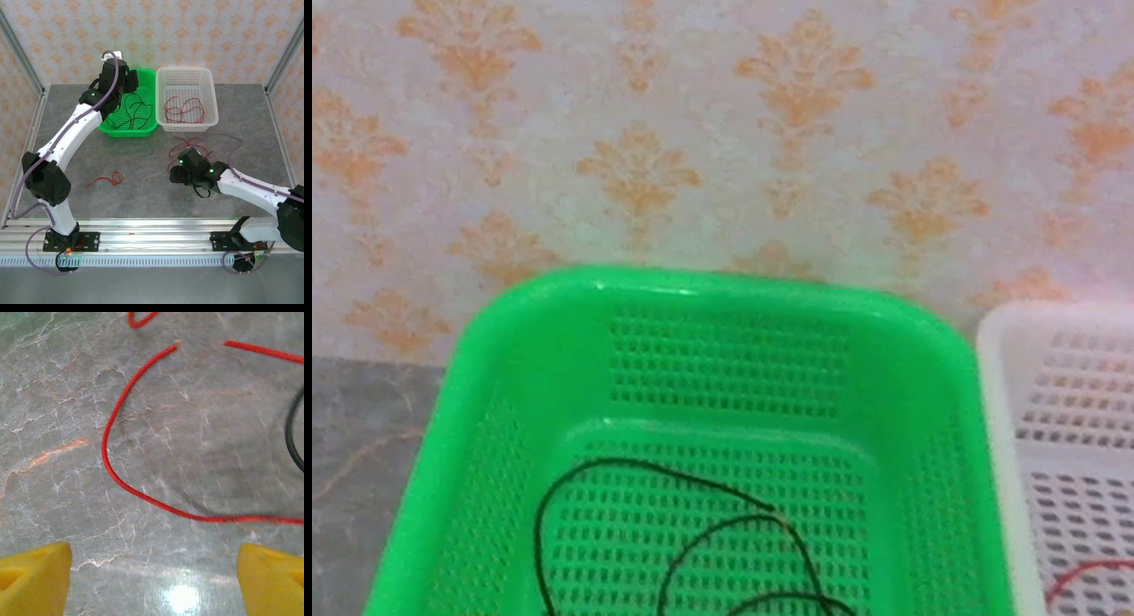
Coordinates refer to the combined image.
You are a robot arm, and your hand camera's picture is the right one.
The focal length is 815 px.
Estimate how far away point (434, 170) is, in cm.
39.4
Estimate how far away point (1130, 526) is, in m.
0.48
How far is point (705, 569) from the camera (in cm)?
43.0
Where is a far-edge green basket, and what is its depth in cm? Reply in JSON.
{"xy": [707, 290], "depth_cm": 43.5}
